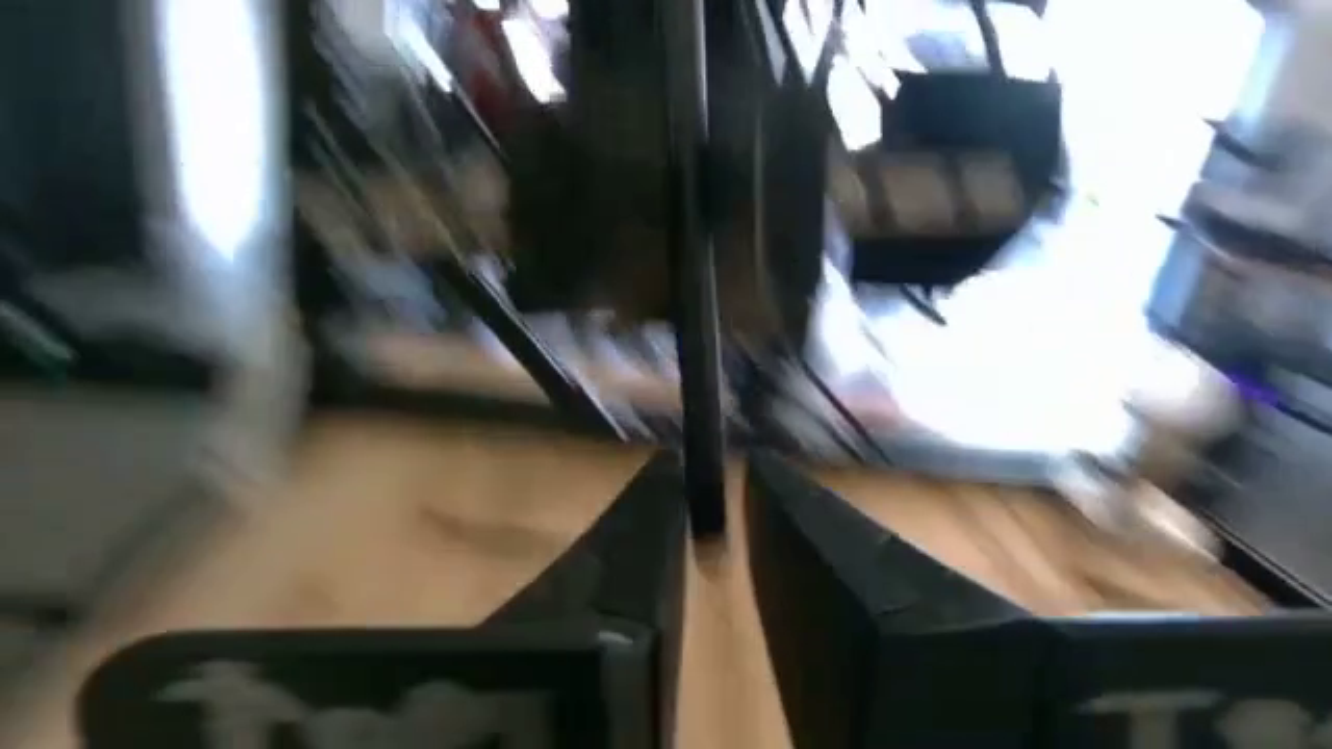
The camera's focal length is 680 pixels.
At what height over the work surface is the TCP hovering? 0.219 m
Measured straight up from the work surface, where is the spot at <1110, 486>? 0.035 m
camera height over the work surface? 0.276 m
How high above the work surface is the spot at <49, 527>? 0.000 m
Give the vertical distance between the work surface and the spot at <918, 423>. 0.024 m
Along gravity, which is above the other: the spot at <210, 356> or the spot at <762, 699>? the spot at <210, 356>
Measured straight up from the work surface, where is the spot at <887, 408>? 0.035 m
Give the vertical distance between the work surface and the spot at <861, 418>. 0.029 m
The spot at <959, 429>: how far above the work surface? 0.022 m
